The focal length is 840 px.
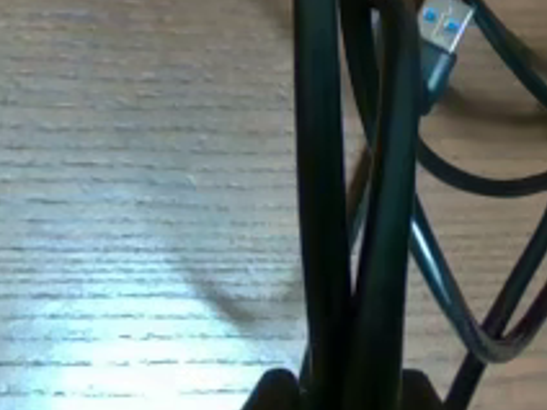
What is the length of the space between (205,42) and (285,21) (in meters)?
0.020

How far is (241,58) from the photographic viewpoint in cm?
20.5

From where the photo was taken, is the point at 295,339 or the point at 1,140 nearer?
the point at 1,140

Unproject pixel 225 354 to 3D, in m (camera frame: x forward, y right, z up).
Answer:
(0.228, -0.012, -0.039)

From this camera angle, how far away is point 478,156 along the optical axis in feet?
0.740

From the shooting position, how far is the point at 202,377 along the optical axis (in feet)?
0.750

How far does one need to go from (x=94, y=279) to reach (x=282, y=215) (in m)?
0.049

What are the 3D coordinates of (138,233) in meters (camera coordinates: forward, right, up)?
(0.213, -0.033, -0.007)

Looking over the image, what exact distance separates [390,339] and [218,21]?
132 mm

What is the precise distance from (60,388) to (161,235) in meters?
0.046

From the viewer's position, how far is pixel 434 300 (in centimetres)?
23.6

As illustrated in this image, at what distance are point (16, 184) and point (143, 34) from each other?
0.151 feet

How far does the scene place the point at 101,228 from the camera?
0.211 meters

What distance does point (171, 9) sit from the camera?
0.651 ft

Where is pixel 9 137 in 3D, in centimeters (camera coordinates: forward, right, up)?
(20.0, -6.1, 1.6)

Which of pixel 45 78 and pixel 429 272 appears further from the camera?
pixel 429 272

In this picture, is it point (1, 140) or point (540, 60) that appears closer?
point (1, 140)

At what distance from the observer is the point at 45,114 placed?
0.200 metres

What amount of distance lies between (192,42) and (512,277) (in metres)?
0.113

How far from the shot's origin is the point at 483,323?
0.241 m

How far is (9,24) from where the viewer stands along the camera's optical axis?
7.58 inches
